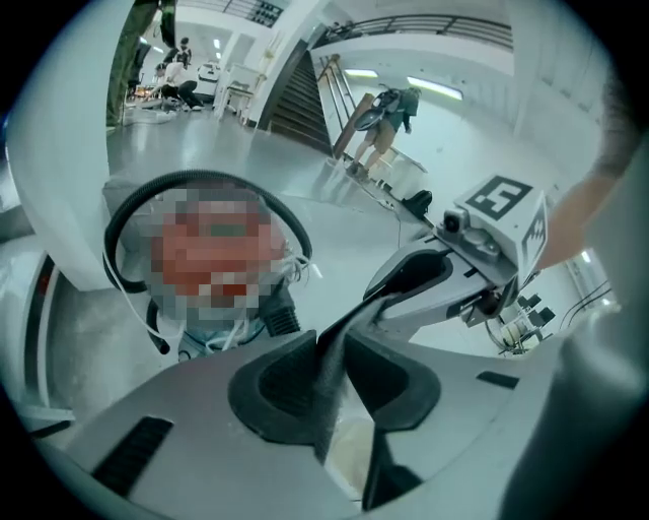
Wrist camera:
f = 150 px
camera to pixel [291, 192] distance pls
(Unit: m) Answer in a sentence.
The photo places pixel [291, 192] at a depth of 0.74m.
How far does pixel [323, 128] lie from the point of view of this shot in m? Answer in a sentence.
Pixel [323, 128] sits 2.36m from the camera.
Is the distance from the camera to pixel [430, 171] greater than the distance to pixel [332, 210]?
Yes.
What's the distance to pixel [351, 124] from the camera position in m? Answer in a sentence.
From the viewpoint of this photo, pixel [351, 124] is 2.03m away.
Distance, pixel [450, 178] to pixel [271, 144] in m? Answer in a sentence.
The vector from pixel [450, 178] to pixel [271, 144] has a length of 2.84m.
